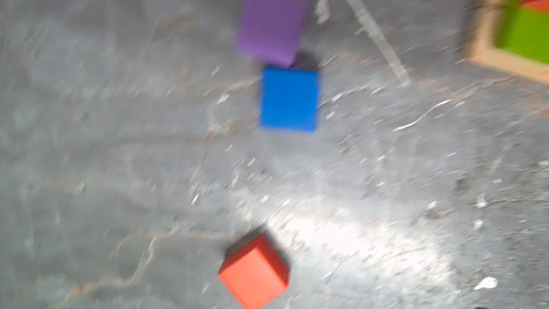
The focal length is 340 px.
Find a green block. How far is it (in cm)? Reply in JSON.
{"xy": [538, 35], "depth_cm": 15.1}
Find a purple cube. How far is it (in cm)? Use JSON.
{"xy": [273, 14], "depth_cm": 16.6}
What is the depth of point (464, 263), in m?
0.210
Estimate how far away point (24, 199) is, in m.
0.207
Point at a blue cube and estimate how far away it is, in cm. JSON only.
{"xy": [291, 86], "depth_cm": 17.3}
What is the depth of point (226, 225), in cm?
20.8
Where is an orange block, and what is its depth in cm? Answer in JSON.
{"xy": [253, 274], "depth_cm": 19.8}
